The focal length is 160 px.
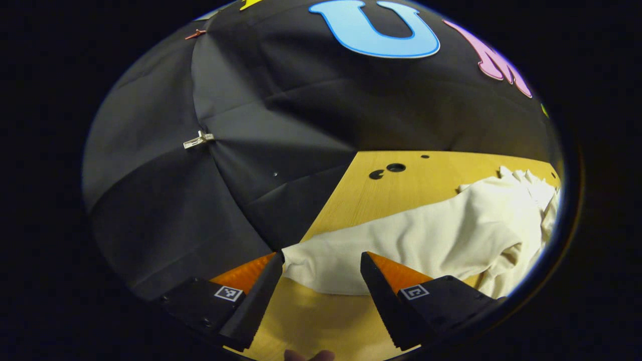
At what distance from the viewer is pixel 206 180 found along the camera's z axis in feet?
1.36

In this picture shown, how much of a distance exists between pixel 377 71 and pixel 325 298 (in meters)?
0.55

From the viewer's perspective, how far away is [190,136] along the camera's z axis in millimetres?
366

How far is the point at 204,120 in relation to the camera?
1.314 feet

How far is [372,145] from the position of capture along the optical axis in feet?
1.66

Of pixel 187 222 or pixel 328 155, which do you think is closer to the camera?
pixel 187 222

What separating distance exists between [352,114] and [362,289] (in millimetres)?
479

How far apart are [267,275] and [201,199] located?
440 millimetres

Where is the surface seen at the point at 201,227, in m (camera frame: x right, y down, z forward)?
(-0.365, 0.151, 0.385)

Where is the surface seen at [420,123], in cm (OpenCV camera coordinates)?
(29.7, -20.4, 37.4)

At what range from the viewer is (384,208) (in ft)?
0.89

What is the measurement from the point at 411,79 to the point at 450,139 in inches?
9.50

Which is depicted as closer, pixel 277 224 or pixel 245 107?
pixel 245 107

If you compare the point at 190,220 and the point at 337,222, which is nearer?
the point at 337,222

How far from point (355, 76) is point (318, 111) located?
6.71 inches

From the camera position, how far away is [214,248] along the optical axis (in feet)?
1.32

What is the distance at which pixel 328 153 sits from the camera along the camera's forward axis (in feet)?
1.75

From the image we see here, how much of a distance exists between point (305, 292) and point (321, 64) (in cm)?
56.5

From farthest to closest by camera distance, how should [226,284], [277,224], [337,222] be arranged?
[277,224] > [337,222] > [226,284]

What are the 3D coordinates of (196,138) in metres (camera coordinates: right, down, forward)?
(-0.386, -0.166, 0.378)

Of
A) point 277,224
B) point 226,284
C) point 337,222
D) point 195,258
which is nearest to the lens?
point 226,284

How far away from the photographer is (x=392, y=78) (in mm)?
302

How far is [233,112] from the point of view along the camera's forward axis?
1.418 ft
